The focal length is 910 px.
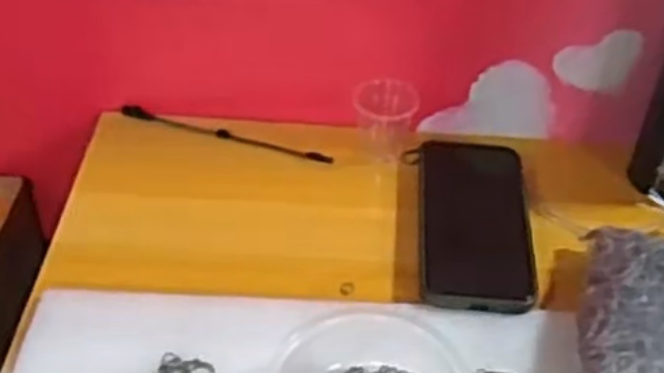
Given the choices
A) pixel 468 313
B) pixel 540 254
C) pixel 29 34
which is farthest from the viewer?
pixel 29 34

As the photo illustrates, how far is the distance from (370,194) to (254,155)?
0.330 ft

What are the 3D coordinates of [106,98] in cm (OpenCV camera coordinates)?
(-19.0, -7.4, 78.0)

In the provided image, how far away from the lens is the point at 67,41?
0.747 metres

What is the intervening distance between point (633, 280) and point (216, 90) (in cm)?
38.2

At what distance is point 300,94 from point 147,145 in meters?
0.140

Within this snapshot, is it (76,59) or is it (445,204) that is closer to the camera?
(445,204)

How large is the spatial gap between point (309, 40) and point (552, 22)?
0.662 feet

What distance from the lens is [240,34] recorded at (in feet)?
2.517

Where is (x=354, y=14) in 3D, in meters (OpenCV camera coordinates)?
(0.019, -0.144, 0.763)

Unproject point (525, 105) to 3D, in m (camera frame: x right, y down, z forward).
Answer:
(0.159, -0.067, 0.742)

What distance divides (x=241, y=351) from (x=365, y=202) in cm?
18.7

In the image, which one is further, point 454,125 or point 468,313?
point 454,125

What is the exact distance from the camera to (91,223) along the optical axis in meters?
0.680

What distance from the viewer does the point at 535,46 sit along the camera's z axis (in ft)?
2.410

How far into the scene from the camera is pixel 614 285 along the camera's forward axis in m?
0.585

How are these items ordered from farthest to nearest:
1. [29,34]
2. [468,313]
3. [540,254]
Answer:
1. [29,34]
2. [540,254]
3. [468,313]

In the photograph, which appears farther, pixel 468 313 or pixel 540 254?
pixel 540 254

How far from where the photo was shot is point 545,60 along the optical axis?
737 millimetres

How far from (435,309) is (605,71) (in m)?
0.251

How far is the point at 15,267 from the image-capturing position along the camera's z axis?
79.0 cm

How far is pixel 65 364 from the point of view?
0.573 meters

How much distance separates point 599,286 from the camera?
1.942 ft
